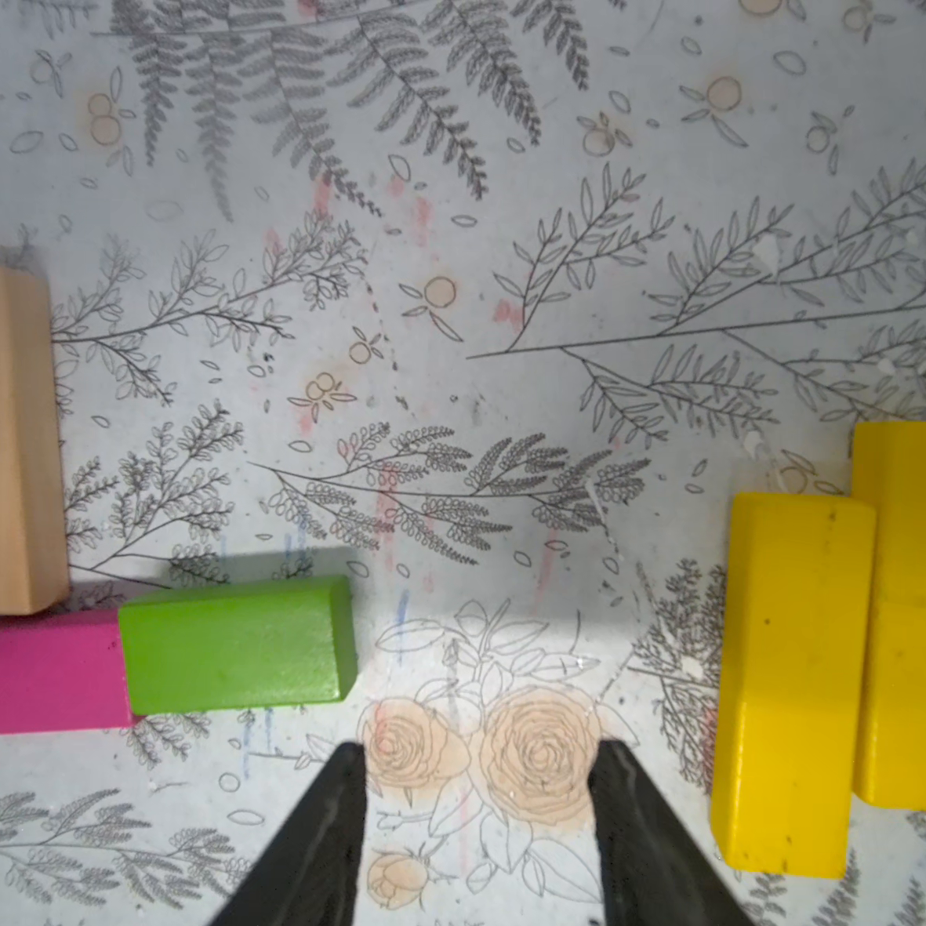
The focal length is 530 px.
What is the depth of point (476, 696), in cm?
15.5
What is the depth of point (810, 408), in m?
0.142
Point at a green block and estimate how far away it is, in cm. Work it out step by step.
Location: (228, 644)
Edges: (124, 653), (353, 637)
Span in pixels = sqrt((353 - 124)**2 + (653 - 637)**2) = 230 px
True span ~ 6.3 cm
Depth = focal length * true span / span in pixels = 530 * 6.3 / 230 = 14.5 cm
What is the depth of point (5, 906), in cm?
17.0
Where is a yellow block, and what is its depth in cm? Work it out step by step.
Location: (803, 540)
Edges: (775, 871), (805, 495)
Span in pixels = sqrt((805 - 775)**2 + (871 - 495)**2) = 377 px
True span ~ 9.1 cm
Depth = focal length * true span / span in pixels = 530 * 9.1 / 377 = 12.8 cm
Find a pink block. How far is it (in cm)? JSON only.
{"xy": [24, 674], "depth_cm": 14.8}
